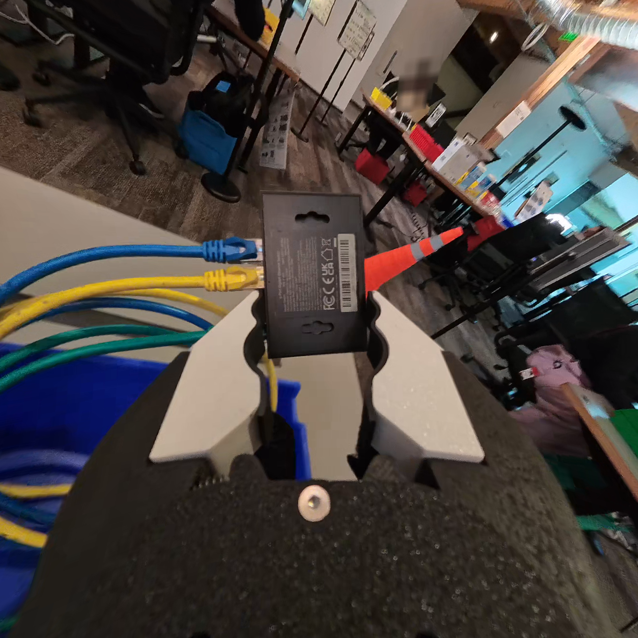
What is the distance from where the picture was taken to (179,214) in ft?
4.468

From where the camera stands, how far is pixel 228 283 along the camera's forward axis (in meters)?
0.131

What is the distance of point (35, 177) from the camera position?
104.3 centimetres

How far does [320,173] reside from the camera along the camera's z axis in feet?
9.476

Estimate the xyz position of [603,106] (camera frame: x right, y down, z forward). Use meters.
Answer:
(4.970, -3.701, 4.669)

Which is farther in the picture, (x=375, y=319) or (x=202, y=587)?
(x=375, y=319)

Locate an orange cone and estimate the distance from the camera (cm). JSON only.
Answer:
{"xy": [410, 254], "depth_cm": 168.0}

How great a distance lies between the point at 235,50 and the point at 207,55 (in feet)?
2.094

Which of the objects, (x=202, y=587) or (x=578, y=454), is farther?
(x=578, y=454)

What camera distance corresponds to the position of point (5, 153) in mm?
1028

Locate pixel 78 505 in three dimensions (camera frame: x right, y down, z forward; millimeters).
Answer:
(-48, 37, 53)

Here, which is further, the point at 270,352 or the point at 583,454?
the point at 583,454

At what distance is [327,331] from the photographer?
5.31 inches

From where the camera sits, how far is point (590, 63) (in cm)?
385.5

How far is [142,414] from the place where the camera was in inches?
2.79

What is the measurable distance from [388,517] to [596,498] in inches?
57.25

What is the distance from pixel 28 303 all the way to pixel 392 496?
163 millimetres

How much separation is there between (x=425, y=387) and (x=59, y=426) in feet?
0.847
